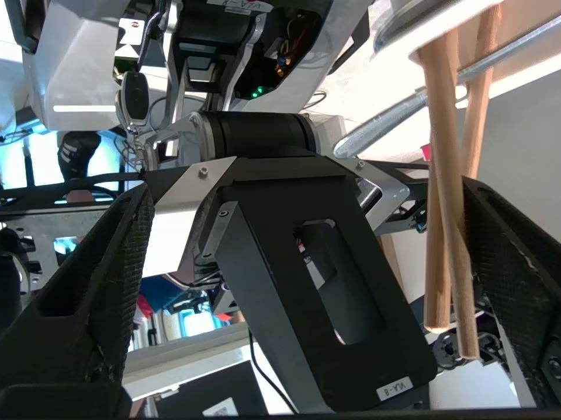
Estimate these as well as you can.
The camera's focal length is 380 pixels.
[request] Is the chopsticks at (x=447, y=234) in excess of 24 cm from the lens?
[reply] no
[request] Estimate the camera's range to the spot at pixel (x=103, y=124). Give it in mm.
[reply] about 760 mm
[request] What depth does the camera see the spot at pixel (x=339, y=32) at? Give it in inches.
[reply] about 24.2 in
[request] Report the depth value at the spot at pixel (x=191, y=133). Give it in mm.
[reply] about 497 mm
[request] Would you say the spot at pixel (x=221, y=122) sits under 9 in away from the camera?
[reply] no
